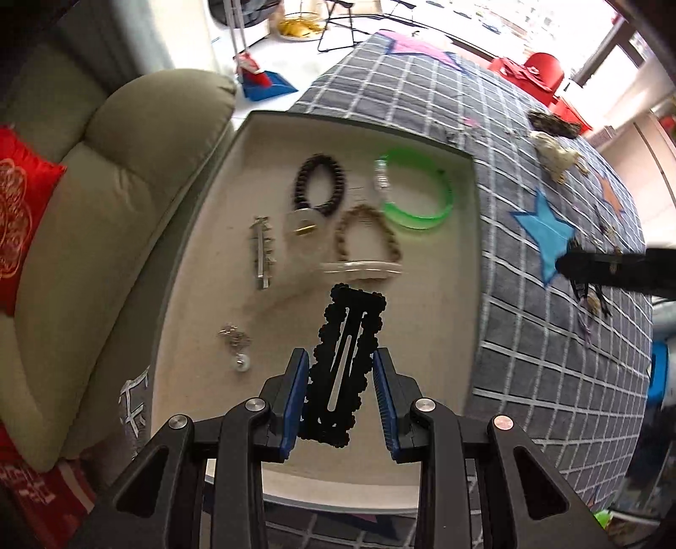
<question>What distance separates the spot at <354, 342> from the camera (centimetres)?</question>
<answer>12.6</answer>
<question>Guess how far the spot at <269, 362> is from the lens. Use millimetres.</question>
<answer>172</answer>
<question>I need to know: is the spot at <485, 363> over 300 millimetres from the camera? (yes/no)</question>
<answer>No.</answer>
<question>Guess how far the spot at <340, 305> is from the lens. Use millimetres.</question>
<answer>128</answer>
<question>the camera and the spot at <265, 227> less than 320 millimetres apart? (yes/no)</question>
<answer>Yes.</answer>
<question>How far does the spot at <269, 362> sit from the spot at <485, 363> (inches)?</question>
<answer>6.7</answer>
